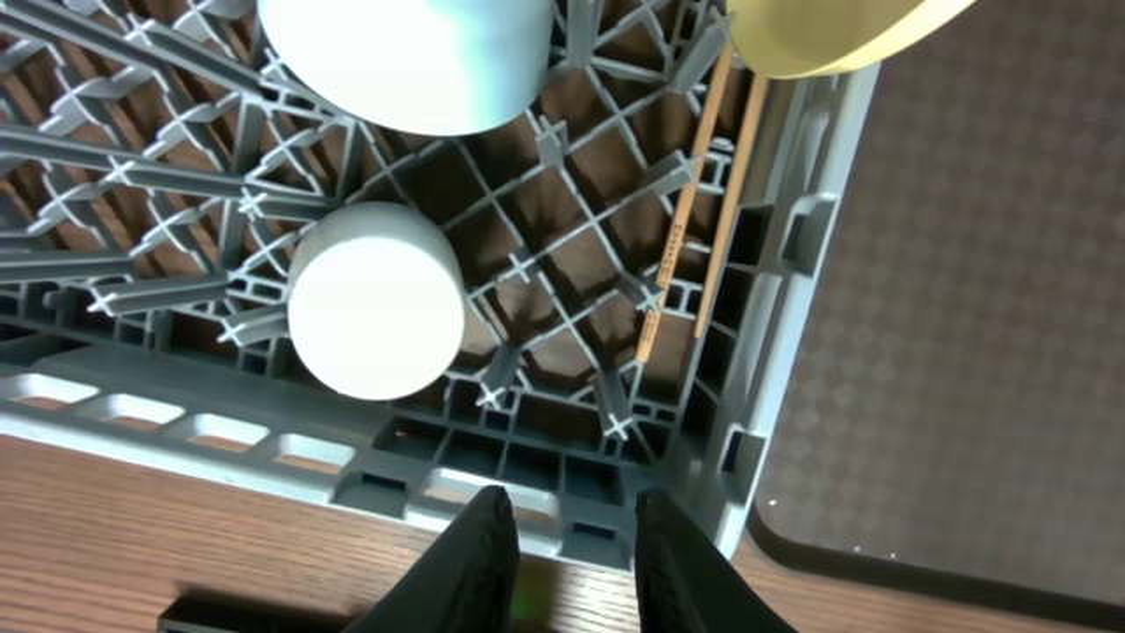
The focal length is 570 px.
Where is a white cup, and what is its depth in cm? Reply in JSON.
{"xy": [373, 305], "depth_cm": 18.8}
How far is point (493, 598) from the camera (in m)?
0.085
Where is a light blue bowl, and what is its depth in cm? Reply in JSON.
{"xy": [413, 55], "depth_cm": 19.6}
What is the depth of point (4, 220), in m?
0.304
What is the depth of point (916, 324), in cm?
31.8
